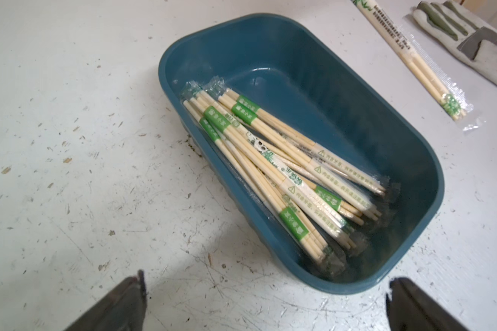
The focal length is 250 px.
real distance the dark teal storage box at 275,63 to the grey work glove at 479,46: 0.36 m
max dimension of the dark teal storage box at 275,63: 0.26 m
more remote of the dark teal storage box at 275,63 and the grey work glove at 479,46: the grey work glove
